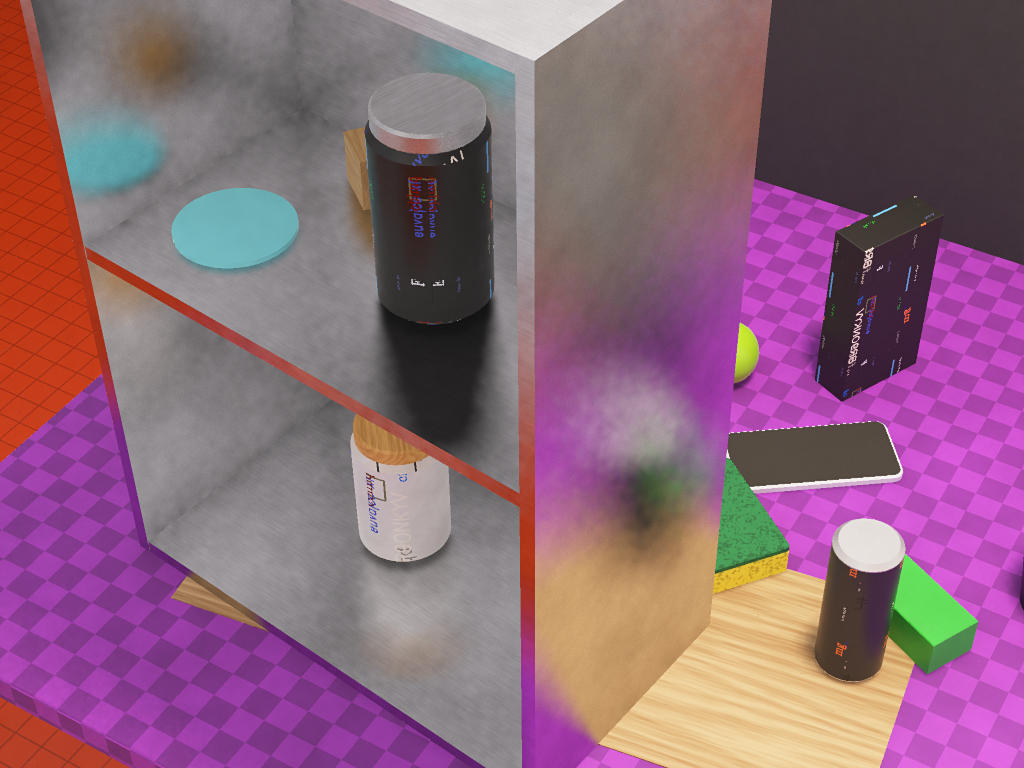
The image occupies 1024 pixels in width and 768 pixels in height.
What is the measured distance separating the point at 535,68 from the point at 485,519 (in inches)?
26.51

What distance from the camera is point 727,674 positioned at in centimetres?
137.7

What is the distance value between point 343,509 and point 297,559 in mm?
66

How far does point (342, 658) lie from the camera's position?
4.517 ft

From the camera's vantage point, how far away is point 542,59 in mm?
869

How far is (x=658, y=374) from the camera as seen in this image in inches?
44.65

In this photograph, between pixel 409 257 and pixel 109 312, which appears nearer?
pixel 409 257

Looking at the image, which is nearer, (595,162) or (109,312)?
(595,162)

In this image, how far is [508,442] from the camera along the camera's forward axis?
1.110 metres

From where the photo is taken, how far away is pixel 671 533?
1267 mm

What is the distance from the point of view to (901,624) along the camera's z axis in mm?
1379

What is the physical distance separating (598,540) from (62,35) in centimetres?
48.3

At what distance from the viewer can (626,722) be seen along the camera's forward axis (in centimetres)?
134.4

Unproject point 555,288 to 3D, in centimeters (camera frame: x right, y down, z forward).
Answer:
(2.4, -5.3, 97.8)

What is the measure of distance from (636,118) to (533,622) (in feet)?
1.153

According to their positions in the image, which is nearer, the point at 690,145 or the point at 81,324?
the point at 690,145

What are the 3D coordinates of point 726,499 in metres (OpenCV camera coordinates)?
(0.178, 0.096, 1.473)
